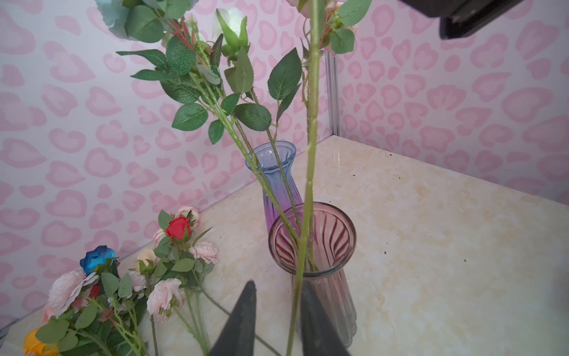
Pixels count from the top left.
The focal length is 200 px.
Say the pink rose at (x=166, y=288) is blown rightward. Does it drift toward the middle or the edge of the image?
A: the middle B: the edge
A

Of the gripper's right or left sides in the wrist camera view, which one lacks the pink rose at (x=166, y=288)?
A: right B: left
A

